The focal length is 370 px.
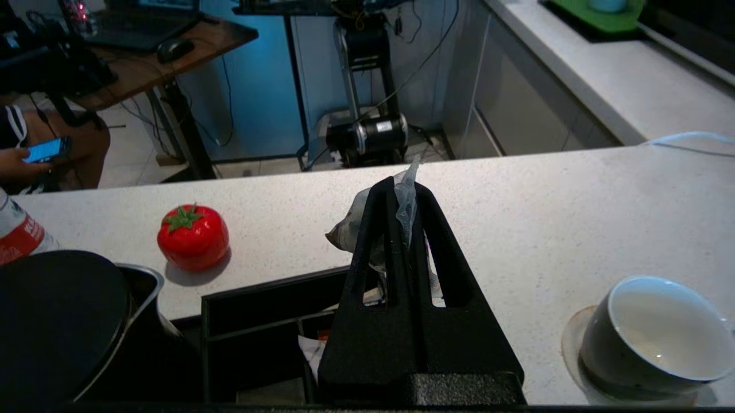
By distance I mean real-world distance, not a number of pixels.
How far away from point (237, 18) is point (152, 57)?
47.4 cm

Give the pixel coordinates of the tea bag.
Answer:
(349, 228)

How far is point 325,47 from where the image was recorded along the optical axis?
152.5cm

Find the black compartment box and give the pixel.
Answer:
[259,320]

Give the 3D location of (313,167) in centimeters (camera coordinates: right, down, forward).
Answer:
(-20.5, -16.9, 151.5)

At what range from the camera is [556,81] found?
84.7 centimetres

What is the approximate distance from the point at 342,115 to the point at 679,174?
138.1 cm

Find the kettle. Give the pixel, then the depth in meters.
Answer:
(58, 320), 0.208 meters

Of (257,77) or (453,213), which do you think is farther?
(257,77)

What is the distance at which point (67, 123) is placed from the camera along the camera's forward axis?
3.053 ft

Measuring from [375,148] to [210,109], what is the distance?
2.691ft

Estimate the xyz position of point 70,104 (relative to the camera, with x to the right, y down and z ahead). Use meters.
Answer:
(-0.729, -0.261, 0.921)

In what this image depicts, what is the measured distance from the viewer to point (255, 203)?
1.715ft

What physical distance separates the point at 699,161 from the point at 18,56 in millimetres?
1272

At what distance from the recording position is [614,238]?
465 mm

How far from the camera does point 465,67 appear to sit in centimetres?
143.1

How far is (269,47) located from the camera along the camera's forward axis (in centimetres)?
146.2

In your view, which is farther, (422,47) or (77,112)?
(422,47)

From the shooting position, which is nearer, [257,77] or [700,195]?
[700,195]

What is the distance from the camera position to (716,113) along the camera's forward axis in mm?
636
